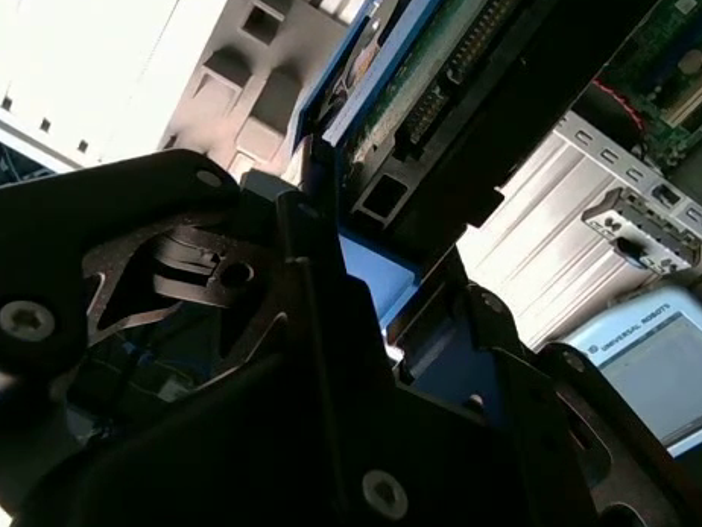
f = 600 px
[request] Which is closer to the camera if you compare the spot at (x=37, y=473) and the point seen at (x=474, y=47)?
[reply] The spot at (x=37, y=473)
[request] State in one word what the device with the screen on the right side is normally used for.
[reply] Control
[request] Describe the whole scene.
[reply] A black mechanical gripper fills the lower part of the view, with blue parts and electronics near its fingers. Behind it are pale metal surfaces, a perforated metal strip and a green circuit board. A light-coloured device marked "Universal Robots" is partly visible on the right.
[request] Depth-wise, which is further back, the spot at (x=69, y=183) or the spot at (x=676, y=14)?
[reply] The spot at (x=676, y=14)
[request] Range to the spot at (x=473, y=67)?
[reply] Approximately 11.9 cm
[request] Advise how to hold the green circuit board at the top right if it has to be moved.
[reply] Gently, by its edges
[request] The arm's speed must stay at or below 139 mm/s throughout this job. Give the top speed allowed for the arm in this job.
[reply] 139 mm/s
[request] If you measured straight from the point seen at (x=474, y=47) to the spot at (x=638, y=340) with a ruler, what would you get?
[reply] Approximately 60.4 cm
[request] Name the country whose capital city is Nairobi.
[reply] Nairobi is the capital of Kenya.
